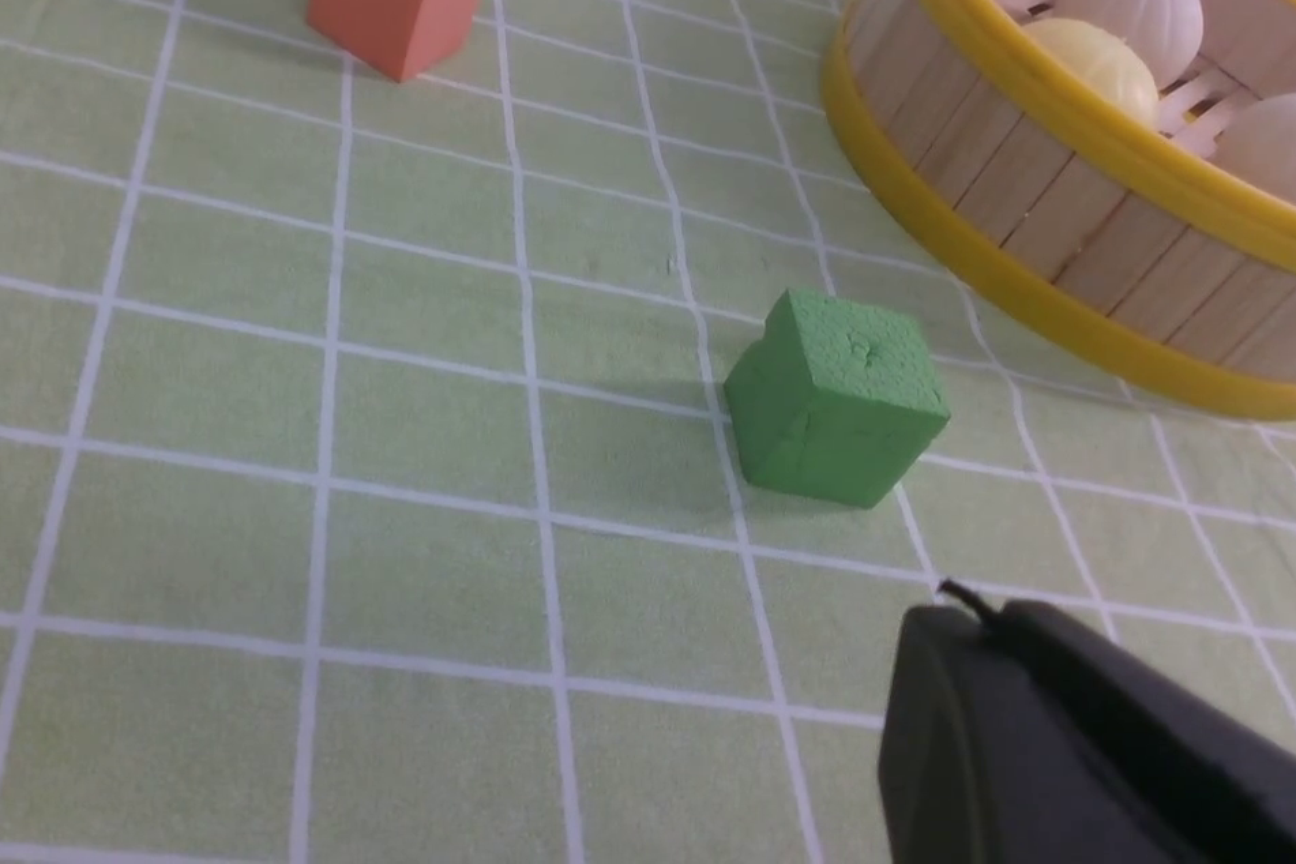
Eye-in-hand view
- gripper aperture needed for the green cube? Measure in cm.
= 5.1
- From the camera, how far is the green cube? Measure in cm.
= 26.6
